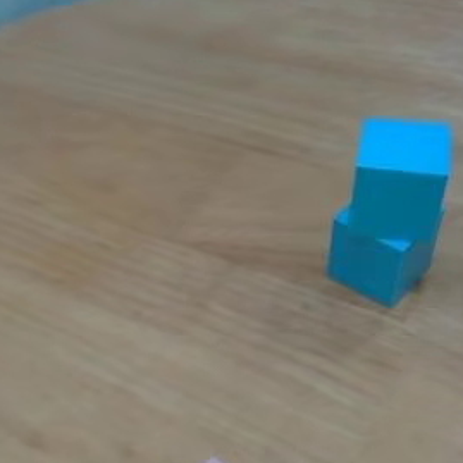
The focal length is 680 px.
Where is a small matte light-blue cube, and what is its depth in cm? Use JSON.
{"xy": [401, 169], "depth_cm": 22.0}
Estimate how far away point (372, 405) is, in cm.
23.1
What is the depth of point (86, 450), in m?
0.229
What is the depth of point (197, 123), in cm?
35.7
